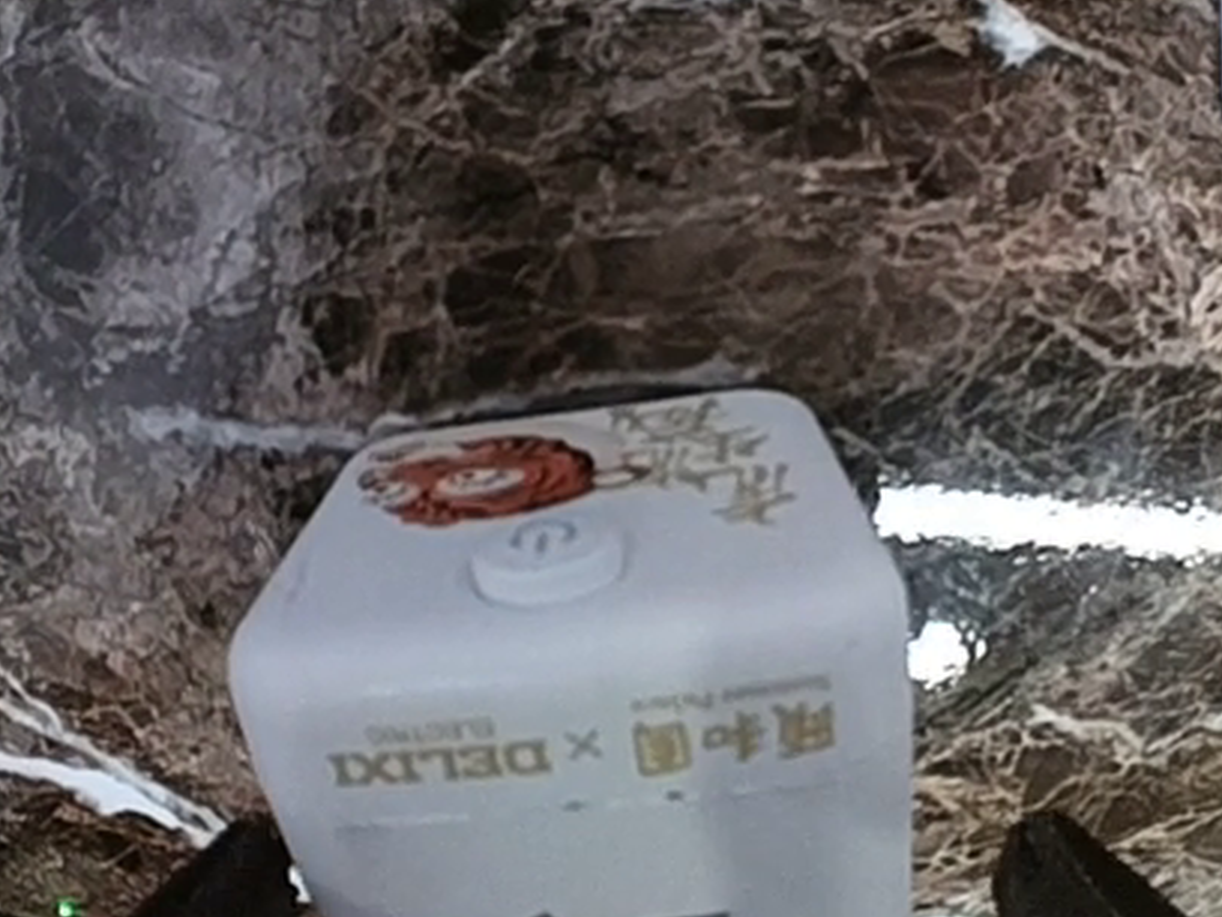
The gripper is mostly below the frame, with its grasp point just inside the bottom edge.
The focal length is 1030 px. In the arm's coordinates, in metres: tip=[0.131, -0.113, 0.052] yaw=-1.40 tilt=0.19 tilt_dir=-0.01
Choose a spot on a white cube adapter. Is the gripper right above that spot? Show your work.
White cube adapter: at (573, 690)
Where the gripper would land: (661, 881)
Error right in the picture ≈ -0.007 m
Error up in the picture ≈ 0.032 m
Picture right, in the arm's axes = (cos(yaw), sin(yaw)) = (cos(-1.40), sin(-1.40)) = (0.170, -0.985)
Picture up, in the arm's axes = (-sin(yaw), cos(yaw)) = (0.985, 0.170)
Move = error right × picture right + error up × picture up = -0.007 × (0.170, -0.985) + 0.032 × (0.985, 0.170) = (0.030, 0.012) m
Goal = tip + move = (0.131, -0.113) + (0.030, 0.012) = (0.161, -0.101) m
Length of the move = √(0.030² + 0.012²) = 0.032 m
Lined up (within 0.02 m)? 0.032 ≥ 0.02, so no
